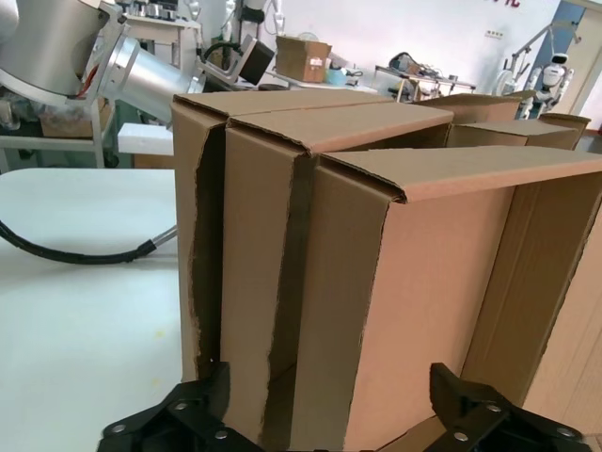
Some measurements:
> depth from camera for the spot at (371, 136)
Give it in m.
0.192
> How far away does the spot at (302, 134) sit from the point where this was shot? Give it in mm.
167
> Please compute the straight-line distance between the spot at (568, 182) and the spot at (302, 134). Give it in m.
0.176
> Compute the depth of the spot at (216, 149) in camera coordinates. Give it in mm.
187
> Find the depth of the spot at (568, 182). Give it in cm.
22.7
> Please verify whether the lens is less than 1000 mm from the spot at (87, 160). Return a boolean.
false
